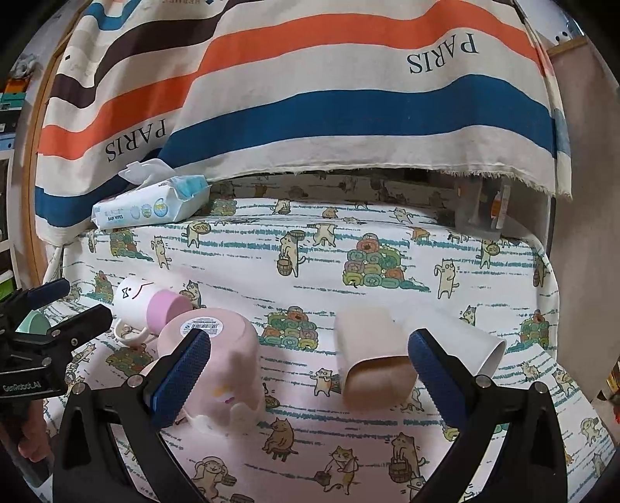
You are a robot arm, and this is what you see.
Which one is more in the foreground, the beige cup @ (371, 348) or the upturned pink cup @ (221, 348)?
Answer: The upturned pink cup.
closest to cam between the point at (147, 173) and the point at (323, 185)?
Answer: The point at (147, 173).
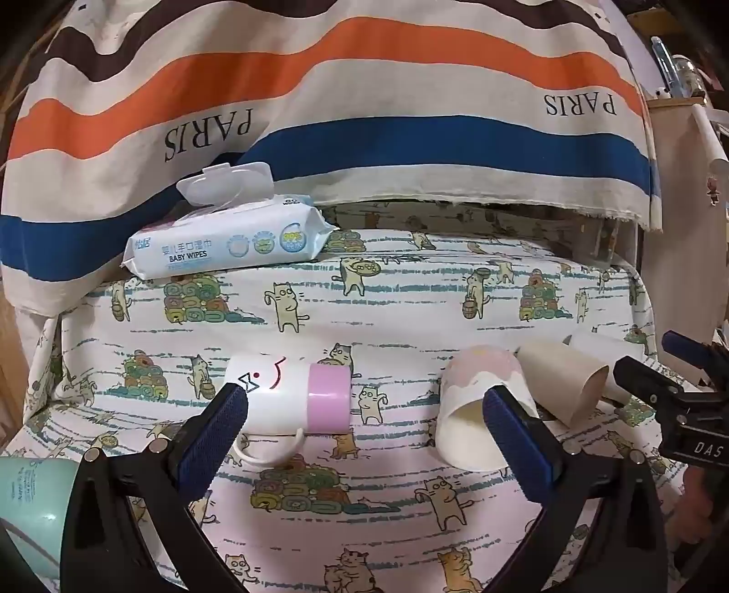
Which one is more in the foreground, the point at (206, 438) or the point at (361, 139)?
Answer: The point at (206, 438).
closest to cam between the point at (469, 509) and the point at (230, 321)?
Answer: The point at (469, 509).
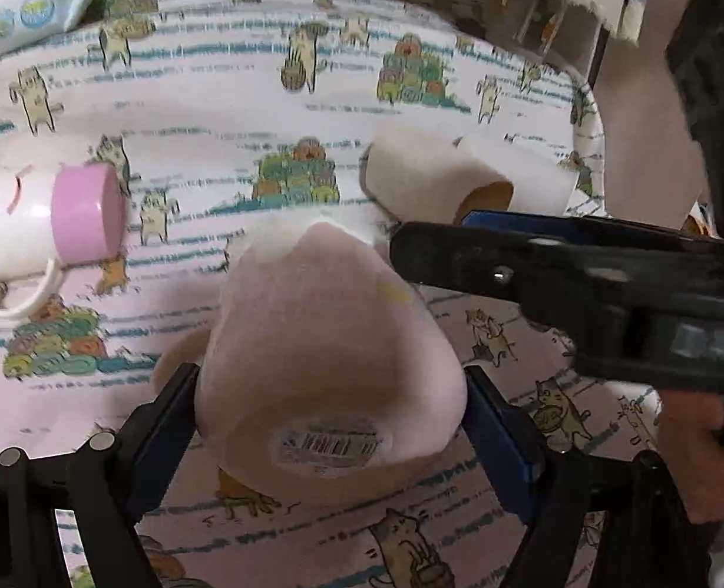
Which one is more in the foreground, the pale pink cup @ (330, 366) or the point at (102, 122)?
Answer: The pale pink cup @ (330, 366).
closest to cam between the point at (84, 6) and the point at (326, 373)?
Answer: The point at (326, 373).
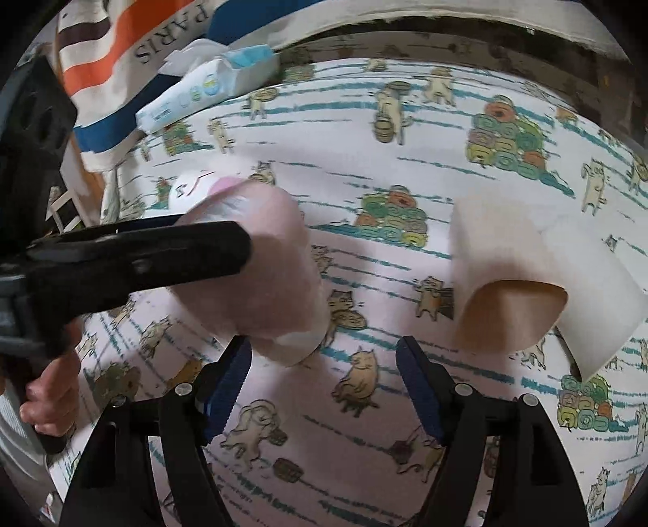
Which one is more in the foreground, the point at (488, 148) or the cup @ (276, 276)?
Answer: The cup @ (276, 276).
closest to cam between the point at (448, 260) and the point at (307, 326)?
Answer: The point at (307, 326).
